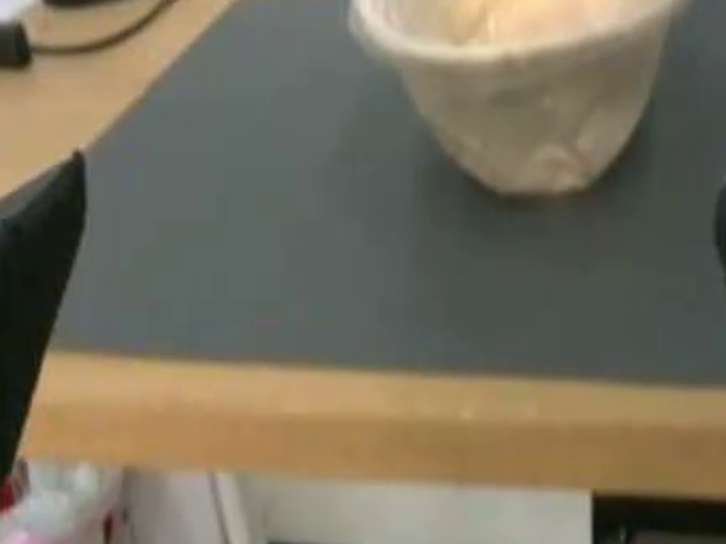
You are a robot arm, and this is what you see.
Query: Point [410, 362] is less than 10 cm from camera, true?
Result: No
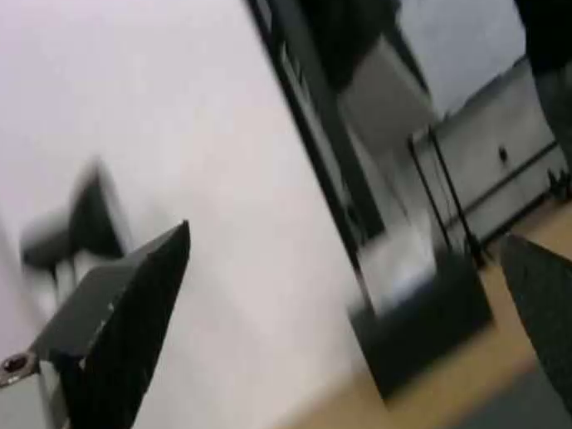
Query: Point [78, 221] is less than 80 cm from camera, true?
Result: Yes
